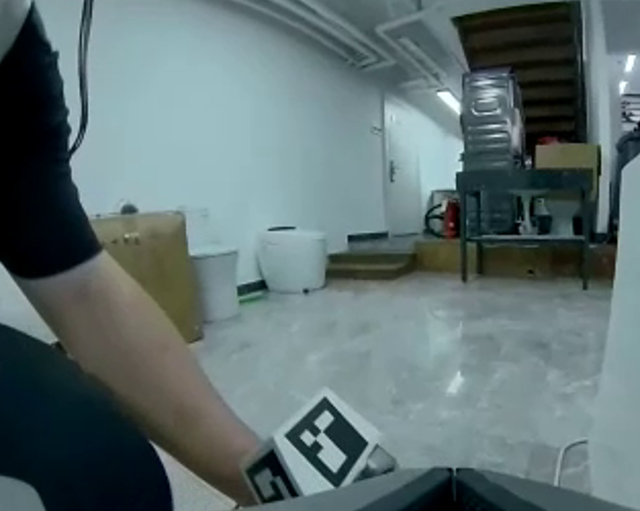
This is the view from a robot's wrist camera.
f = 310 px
depth to the surface at (504, 448) (meters): 0.47
camera depth of the surface at (532, 254) (meters): 2.24
dist the rack at (524, 205) to the surface at (504, 448) (meters): 2.29
